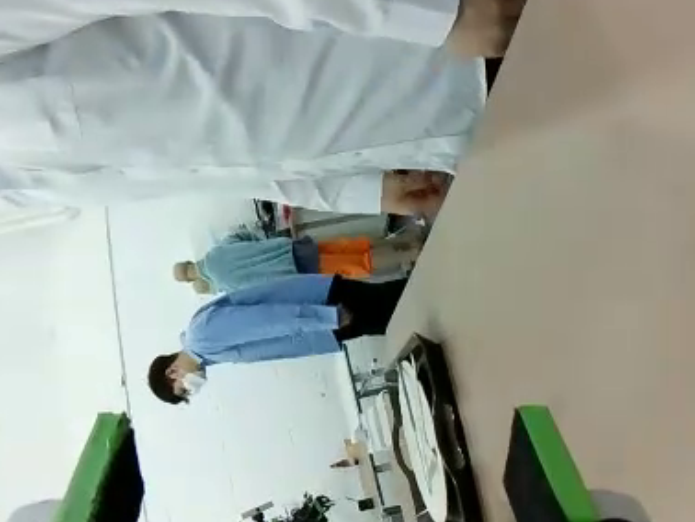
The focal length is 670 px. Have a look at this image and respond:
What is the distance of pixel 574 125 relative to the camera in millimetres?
388

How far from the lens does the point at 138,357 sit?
4.843 metres

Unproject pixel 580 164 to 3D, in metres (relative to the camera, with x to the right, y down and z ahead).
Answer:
(0.143, -0.059, 0.391)

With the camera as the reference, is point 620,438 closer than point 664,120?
No

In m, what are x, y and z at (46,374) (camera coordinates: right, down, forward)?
(-2.194, 0.834, 4.494)

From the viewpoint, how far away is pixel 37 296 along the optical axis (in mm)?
4697

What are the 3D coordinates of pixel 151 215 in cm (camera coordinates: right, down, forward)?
(-157.5, -36.1, 520.4)

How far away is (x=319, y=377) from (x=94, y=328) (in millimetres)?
1746

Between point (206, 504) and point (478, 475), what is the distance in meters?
4.347

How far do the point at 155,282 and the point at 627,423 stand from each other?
16.179 feet

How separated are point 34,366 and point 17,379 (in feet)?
0.525

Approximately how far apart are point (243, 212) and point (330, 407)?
67.00 inches

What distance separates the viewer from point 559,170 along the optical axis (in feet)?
1.379

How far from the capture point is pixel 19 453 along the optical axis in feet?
13.827

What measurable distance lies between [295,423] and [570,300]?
4.657 m

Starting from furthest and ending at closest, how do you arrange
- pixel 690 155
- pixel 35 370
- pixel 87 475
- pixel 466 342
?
pixel 35 370
pixel 466 342
pixel 690 155
pixel 87 475

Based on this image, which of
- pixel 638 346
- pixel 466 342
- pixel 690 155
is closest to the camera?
pixel 690 155

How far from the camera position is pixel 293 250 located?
422.3cm

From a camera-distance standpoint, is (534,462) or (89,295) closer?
(534,462)

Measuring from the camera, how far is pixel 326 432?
16.233ft

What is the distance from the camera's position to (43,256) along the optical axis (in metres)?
4.835

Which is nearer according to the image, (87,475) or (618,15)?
(87,475)

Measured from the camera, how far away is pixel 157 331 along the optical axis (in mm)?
4915
